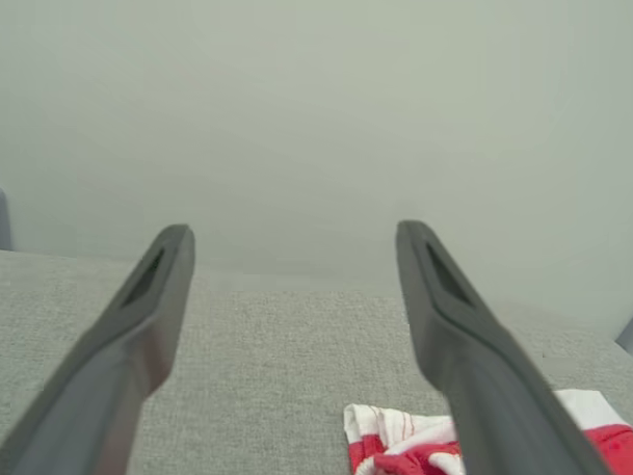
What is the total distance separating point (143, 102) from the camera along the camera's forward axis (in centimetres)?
54.3

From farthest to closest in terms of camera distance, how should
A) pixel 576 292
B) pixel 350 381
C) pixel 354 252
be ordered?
pixel 576 292
pixel 354 252
pixel 350 381

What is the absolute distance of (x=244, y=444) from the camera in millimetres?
248

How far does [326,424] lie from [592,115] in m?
0.546

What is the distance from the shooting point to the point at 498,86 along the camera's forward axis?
1.942 ft

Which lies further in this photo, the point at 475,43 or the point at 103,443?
the point at 475,43

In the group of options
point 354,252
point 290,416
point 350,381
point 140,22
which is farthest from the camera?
point 354,252

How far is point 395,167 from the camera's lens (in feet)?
2.088

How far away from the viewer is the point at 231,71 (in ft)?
1.759

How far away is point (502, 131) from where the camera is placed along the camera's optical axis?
2.060 ft

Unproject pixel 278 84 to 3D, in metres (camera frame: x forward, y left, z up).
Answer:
(0.553, 0.042, 0.169)

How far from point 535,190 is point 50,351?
613 mm

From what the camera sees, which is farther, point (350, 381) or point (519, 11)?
point (519, 11)

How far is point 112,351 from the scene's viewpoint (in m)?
0.076

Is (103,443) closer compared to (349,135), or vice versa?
(103,443)

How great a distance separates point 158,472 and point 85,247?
1.602 feet

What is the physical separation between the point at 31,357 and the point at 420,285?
235mm

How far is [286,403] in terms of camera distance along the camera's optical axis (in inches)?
10.79

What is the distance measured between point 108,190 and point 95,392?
58.0 centimetres

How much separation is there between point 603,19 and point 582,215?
10.55 inches

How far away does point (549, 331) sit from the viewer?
1.337 ft

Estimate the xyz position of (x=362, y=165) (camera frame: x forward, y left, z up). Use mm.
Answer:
(628, -55, 88)

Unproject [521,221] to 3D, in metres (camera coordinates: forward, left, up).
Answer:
(0.715, -0.276, 0.022)
